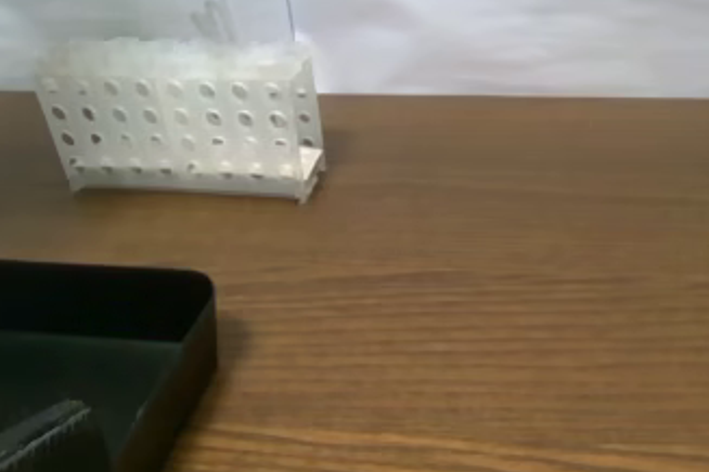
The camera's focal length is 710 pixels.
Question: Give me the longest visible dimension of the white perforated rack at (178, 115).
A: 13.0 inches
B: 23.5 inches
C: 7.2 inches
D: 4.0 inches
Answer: C

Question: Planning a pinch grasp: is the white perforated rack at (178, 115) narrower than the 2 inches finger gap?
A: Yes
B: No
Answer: B

